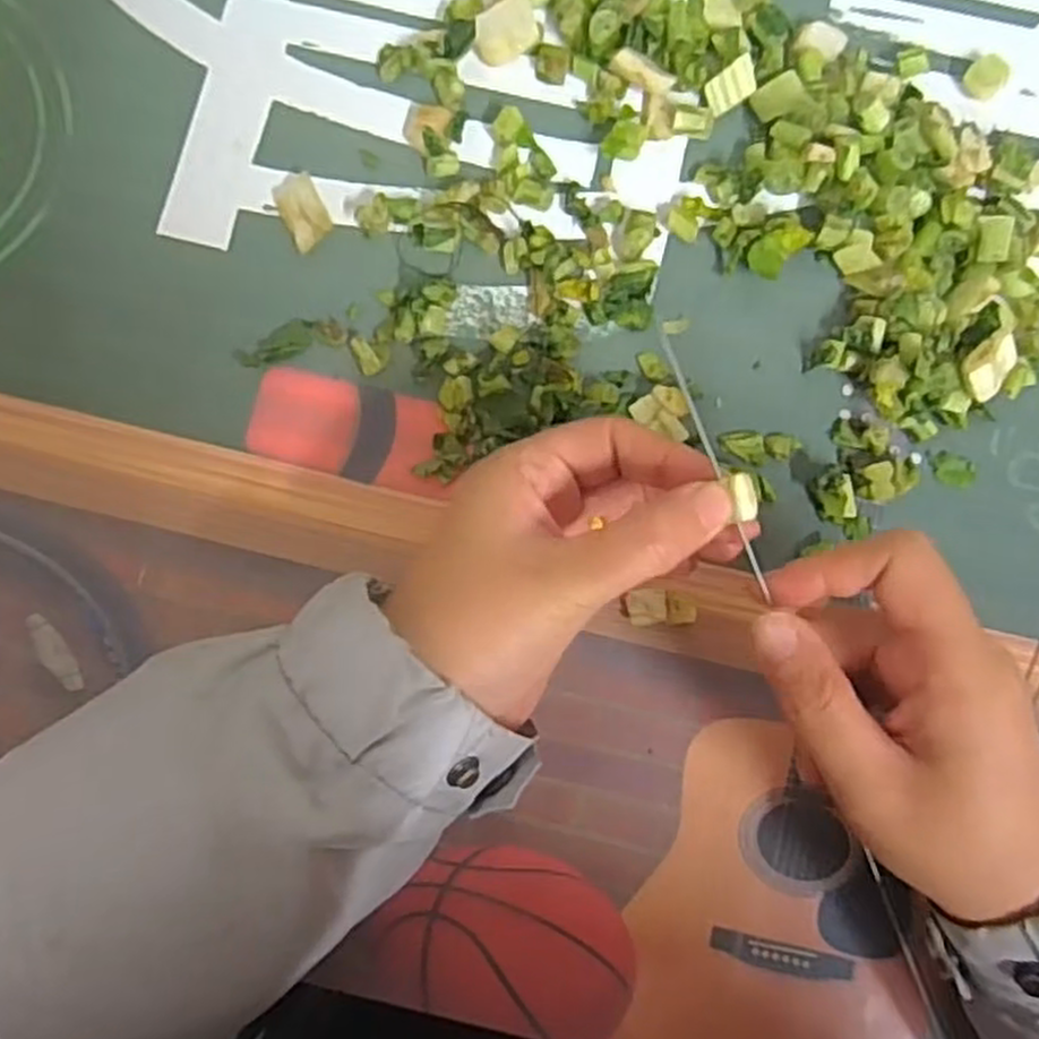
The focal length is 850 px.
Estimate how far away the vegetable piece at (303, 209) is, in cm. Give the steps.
Opposite edges: (286, 176), (320, 244)
True size: about 3.0 cm
Apparent size = sqrt((320 - 286)^2 + (244 - 176)^2) = 76 px
Depth = focal length * true size / apparent size = 850 * 3.0 / 76 = 33.6 cm
